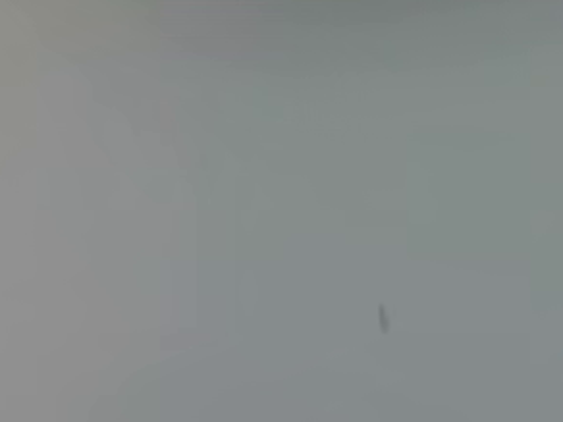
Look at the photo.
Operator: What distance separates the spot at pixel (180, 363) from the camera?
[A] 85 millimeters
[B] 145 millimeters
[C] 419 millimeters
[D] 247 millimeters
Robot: [C]
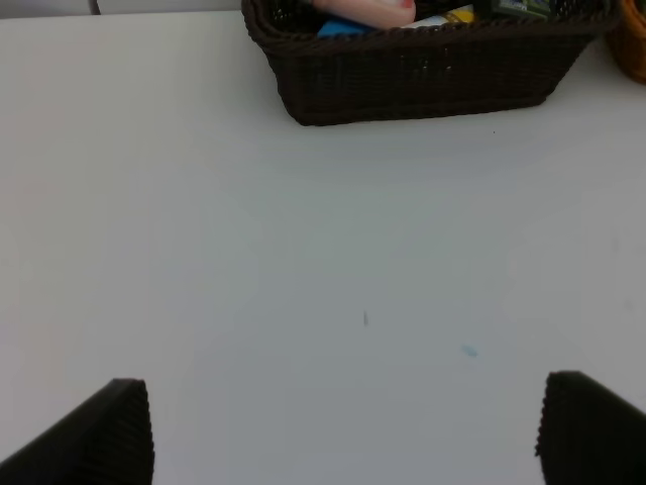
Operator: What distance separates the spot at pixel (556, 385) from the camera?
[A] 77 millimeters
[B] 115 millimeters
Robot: [B]
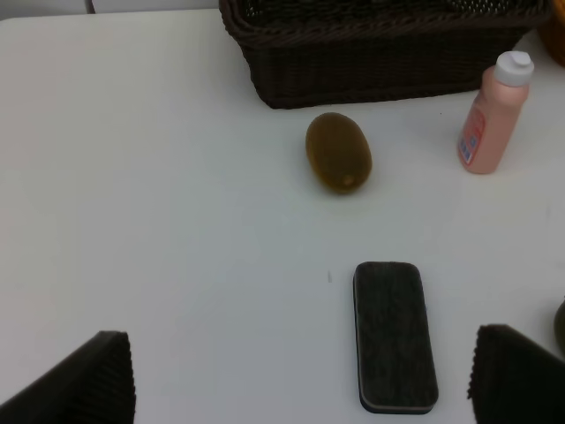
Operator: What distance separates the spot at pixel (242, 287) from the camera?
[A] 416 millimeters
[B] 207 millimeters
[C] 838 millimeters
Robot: [A]
